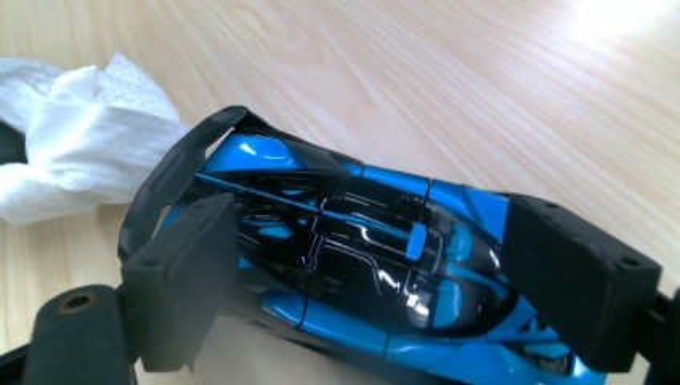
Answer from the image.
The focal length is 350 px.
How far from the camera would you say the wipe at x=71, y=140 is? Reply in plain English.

The z-distance from the camera to the wipe at x=71, y=140 is 104mm.

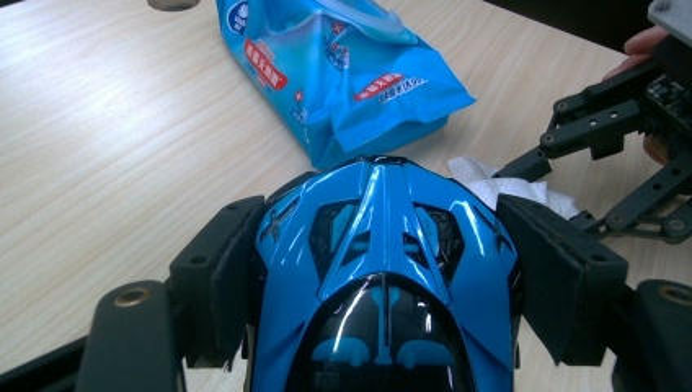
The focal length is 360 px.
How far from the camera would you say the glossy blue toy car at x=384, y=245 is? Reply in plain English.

The z-distance from the camera to the glossy blue toy car at x=384, y=245 is 74mm.

